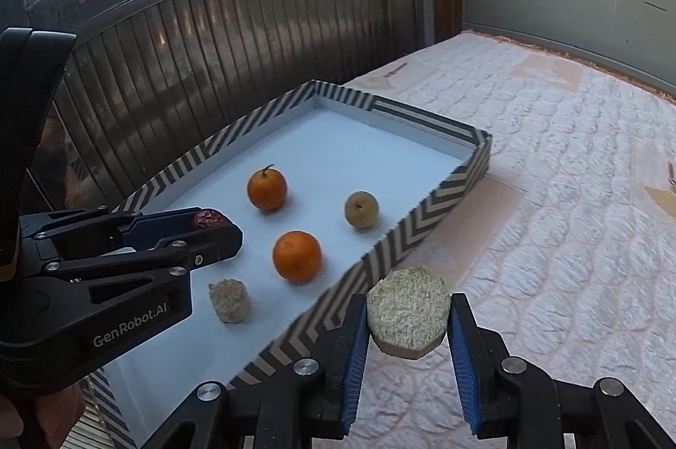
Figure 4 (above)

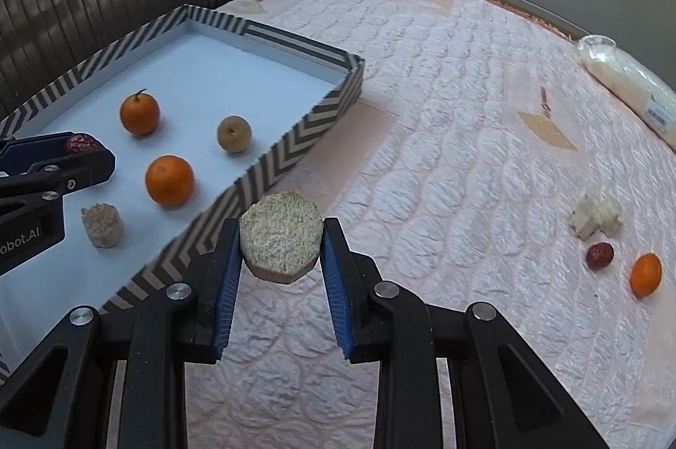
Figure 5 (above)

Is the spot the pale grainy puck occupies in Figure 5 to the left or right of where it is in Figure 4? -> left
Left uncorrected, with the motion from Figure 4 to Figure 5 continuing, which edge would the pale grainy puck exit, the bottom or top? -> top
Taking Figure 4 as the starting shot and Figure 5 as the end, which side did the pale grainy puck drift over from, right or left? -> right
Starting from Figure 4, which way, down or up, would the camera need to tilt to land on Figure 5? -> down
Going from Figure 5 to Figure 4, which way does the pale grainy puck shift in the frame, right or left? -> right
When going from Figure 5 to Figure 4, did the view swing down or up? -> up
